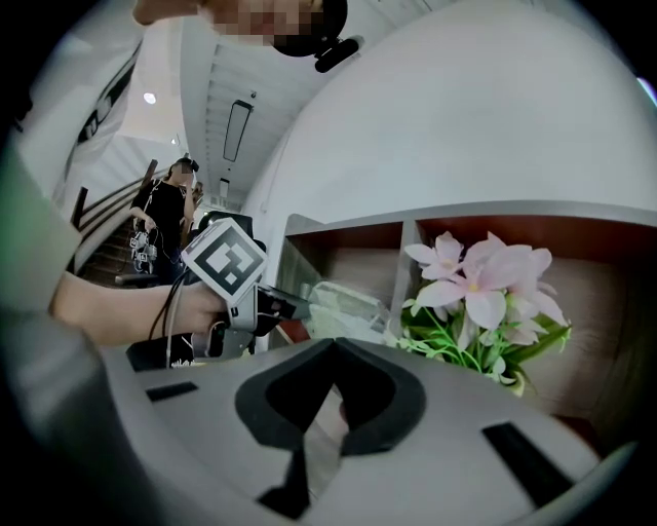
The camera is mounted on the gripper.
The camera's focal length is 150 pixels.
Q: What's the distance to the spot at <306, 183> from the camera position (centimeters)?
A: About 67 cm.
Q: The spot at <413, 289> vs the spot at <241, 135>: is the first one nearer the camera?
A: yes
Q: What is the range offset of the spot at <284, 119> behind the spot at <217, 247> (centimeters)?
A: Looks like 134 cm.
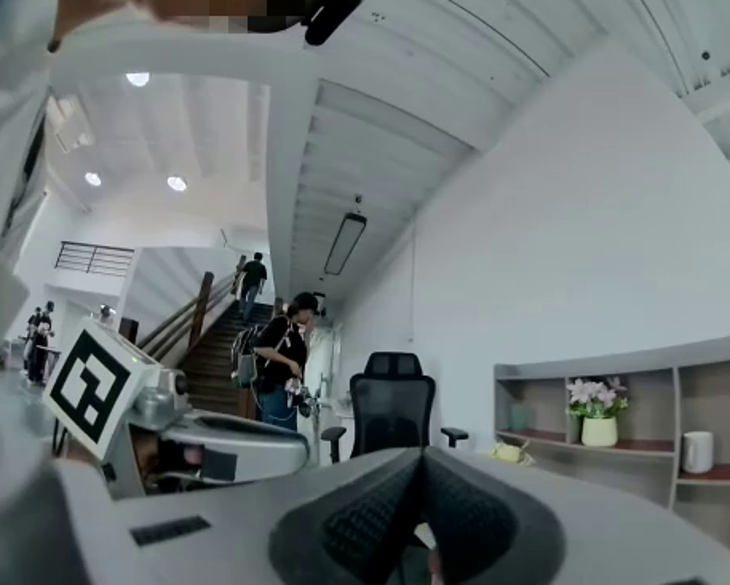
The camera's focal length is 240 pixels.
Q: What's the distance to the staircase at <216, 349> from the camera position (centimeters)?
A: About 393 cm.
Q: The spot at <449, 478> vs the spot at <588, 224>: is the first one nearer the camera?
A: yes
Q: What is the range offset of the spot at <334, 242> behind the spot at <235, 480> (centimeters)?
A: Looks like 228 cm.
